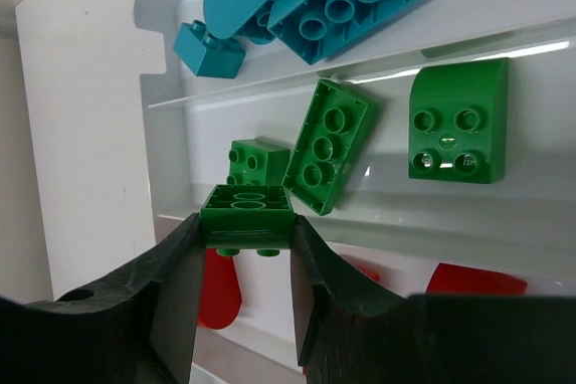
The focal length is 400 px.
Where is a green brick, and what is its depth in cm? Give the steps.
Pixel: (458, 100)
Edge pixels: (455, 181), (459, 64)
Size in pixels = √((459 − 455)² + (181 − 64)²) = 117 px
Real size ≈ 4.5 cm
Depth = focal length × real size ÷ size in pixels = 400 × 4.5 ÷ 117 = 15.4 cm
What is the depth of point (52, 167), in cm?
55.2
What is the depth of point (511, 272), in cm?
15.4
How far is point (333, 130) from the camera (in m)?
0.198
